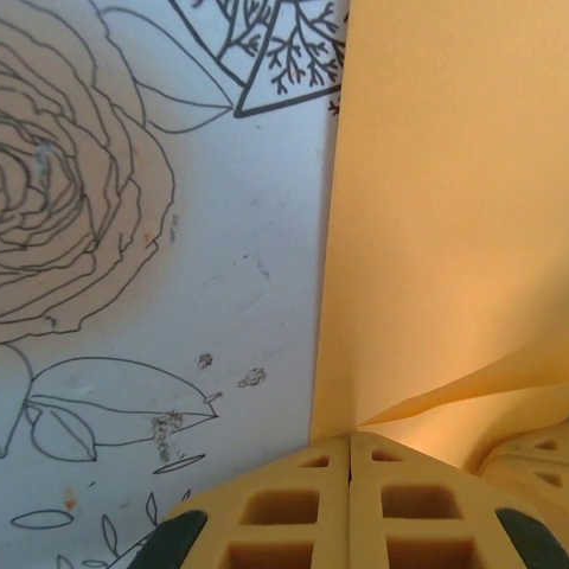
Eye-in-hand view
range to the orange-yellow paper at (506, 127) from gripper tips = 7.0cm.
